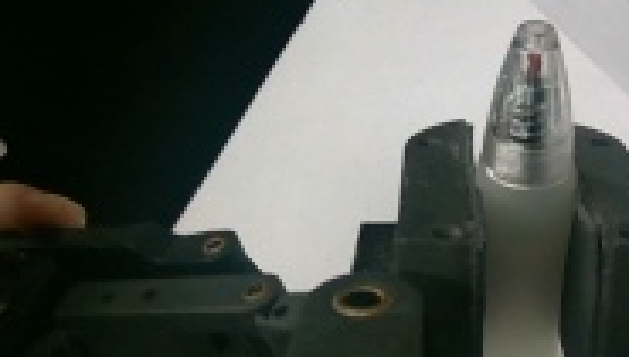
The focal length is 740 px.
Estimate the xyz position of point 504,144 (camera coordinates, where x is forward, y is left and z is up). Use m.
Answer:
(0.085, -0.023, 0.004)

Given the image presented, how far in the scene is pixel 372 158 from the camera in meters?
0.365

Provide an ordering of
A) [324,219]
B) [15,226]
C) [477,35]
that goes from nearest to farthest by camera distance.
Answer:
[15,226], [477,35], [324,219]

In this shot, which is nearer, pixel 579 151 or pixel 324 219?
pixel 579 151

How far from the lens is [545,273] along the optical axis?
90mm

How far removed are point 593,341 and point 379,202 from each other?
0.869 ft

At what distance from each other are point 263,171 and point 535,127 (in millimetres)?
374

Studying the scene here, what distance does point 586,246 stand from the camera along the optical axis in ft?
0.264

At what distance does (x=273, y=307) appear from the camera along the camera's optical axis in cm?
14.7

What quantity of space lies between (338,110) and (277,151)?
5.6 cm

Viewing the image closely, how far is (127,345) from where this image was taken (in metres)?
0.155

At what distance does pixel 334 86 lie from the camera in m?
0.436

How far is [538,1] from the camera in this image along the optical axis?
182 millimetres

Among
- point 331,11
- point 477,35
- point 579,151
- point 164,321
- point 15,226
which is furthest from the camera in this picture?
point 331,11

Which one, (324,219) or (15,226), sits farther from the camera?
(324,219)

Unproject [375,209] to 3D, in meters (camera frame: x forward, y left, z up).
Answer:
(0.341, -0.029, -0.014)

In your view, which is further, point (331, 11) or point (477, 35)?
point (331, 11)

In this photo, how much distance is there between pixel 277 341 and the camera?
14.4cm

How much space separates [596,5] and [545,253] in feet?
0.336

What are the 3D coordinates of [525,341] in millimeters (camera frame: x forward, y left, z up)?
(96, -28, -22)

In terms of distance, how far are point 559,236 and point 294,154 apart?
34.8 centimetres

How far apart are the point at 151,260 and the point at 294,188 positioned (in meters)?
0.248

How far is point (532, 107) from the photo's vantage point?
0.274ft
